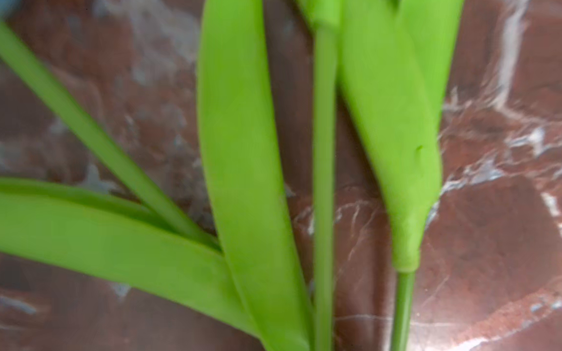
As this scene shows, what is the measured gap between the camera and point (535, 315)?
92 millimetres

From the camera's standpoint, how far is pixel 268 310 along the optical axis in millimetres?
88

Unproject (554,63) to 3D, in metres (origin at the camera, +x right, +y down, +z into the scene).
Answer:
(0.082, -0.032, 0.087)

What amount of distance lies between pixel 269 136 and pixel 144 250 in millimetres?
42

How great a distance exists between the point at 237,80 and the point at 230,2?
17 mm

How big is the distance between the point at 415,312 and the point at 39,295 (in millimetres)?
106

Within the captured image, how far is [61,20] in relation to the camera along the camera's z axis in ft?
0.310

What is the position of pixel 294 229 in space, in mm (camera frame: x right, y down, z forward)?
(4, 15, 95)

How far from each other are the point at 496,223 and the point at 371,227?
0.133 feet

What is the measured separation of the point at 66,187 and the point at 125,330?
39 millimetres

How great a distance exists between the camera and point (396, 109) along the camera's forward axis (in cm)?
8.2

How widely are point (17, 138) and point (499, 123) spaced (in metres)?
0.129

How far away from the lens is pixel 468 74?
3.51 inches

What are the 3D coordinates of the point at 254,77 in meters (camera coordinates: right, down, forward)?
(-0.006, -0.022, 0.086)

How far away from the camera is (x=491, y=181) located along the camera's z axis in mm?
91

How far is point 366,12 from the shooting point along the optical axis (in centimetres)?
8.1

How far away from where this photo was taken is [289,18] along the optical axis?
0.299ft

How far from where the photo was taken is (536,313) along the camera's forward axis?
0.302 feet
